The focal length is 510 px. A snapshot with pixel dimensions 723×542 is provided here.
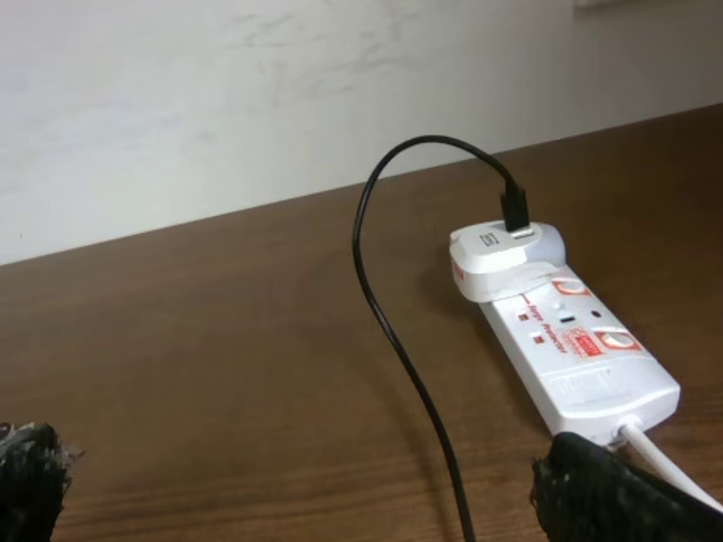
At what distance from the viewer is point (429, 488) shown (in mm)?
271

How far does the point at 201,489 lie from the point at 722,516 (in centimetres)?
27.6

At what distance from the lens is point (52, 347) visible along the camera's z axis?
17.20 inches

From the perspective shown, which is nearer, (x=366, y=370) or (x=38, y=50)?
(x=366, y=370)

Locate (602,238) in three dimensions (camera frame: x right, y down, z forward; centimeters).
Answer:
(19.9, -2.7, 44.2)

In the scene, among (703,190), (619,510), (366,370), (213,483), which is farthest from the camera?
(703,190)

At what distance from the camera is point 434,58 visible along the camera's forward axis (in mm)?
568

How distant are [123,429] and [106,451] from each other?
1.9 centimetres

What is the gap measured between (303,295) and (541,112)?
1.248 ft

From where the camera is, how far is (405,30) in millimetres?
549

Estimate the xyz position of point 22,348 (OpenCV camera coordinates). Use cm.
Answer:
(-32.0, 7.4, 44.2)

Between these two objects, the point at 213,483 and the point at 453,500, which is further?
the point at 213,483

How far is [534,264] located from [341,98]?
0.33 m

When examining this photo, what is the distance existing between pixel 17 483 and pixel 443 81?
0.58 metres

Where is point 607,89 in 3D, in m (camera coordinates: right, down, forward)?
(0.284, -0.212, 0.617)

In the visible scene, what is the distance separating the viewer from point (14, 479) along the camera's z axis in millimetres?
74

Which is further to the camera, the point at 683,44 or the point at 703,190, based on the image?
the point at 683,44

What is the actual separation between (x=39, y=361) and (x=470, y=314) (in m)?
0.37

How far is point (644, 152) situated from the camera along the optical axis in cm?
56.8

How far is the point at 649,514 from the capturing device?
7.2 cm

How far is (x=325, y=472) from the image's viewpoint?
0.29 m

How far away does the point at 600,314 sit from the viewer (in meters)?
0.33

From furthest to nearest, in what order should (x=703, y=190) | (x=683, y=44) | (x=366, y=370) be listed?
1. (x=683, y=44)
2. (x=703, y=190)
3. (x=366, y=370)
